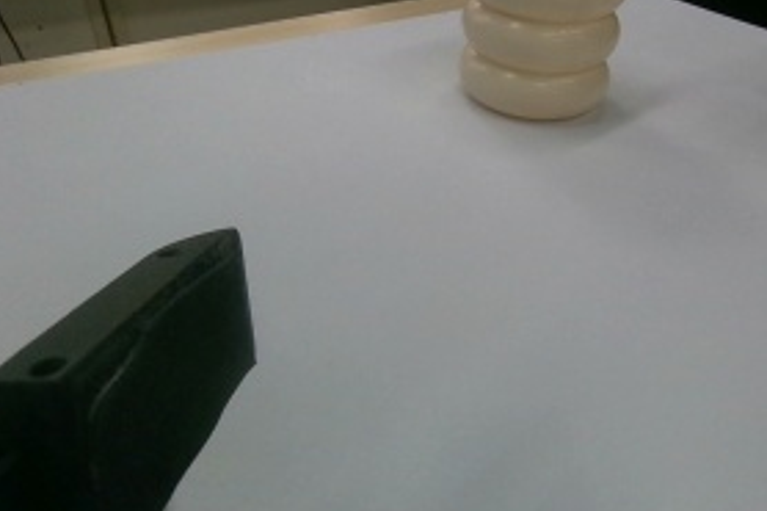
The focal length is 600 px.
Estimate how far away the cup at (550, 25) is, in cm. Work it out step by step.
Real size: about 9.6 cm
Endpoints: (464, 21), (618, 29)
Size in pixels = sqrt((618 - 464)^2 + (29 - 21)^2) = 154 px
Depth = focal length * real size / size in pixels = 600 * 9.6 / 154 = 37.4 cm
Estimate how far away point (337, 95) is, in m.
0.397
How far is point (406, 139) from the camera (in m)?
0.356
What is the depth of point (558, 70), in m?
0.367
